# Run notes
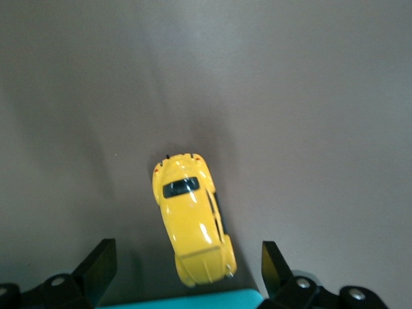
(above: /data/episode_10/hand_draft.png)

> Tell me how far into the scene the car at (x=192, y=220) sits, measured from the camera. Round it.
about 17 cm
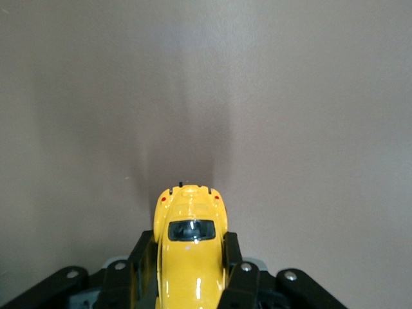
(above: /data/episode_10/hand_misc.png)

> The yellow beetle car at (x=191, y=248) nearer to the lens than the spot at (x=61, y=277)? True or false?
false
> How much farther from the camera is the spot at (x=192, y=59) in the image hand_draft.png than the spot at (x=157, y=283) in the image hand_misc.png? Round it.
4 cm
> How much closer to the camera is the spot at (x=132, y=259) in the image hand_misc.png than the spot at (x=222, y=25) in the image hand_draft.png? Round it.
7 cm
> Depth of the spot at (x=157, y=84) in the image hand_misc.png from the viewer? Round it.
about 19 cm
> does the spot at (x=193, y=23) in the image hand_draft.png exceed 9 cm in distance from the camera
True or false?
true
